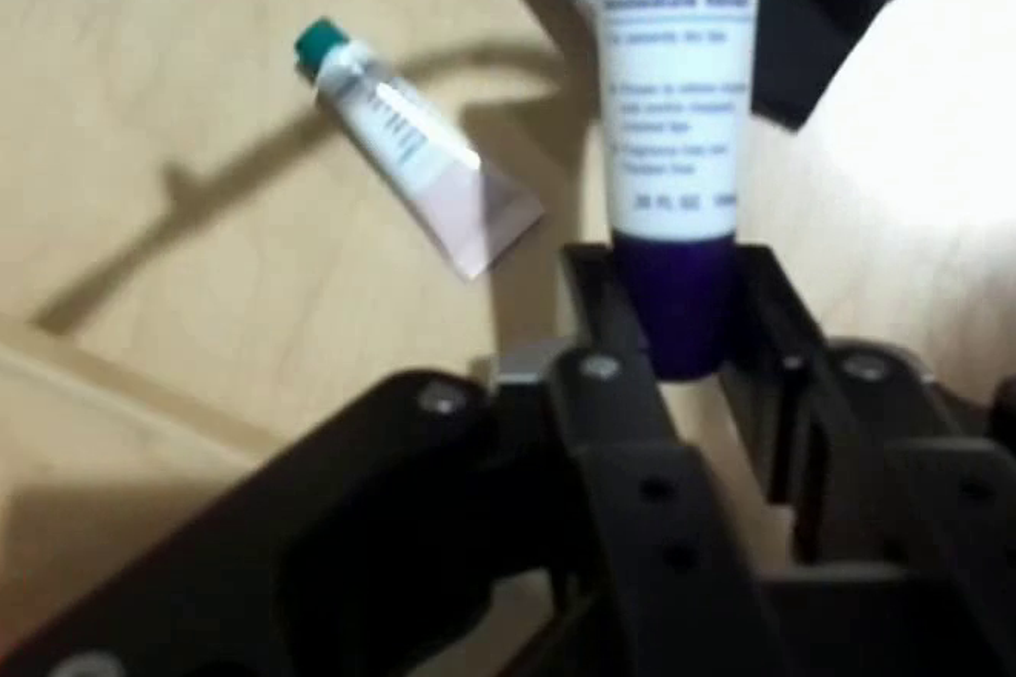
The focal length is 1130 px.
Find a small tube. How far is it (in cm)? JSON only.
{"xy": [475, 210], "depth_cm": 26.9}
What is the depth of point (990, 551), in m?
0.090
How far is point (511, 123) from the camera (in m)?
0.272
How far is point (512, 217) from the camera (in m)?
0.268
